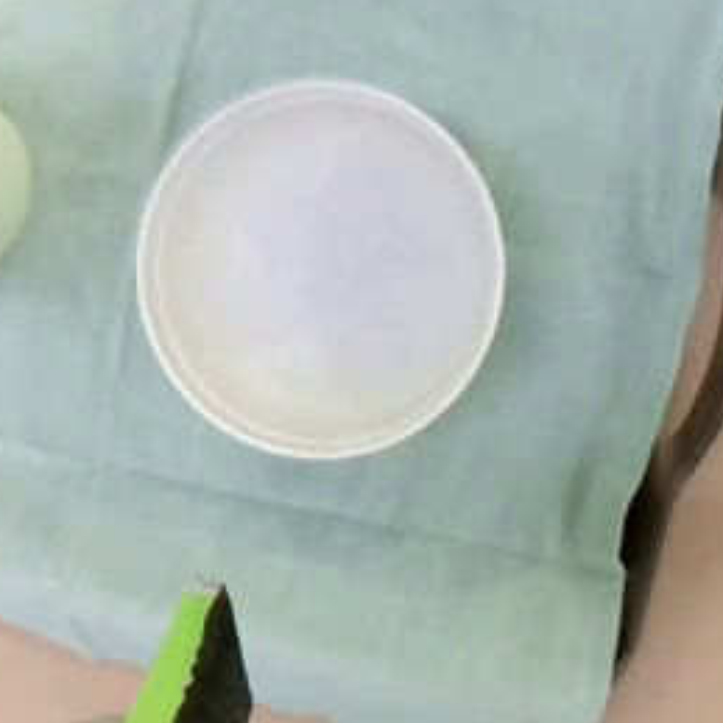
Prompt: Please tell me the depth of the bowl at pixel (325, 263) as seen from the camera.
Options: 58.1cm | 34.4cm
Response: 34.4cm

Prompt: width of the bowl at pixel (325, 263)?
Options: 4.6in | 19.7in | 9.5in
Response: 4.6in

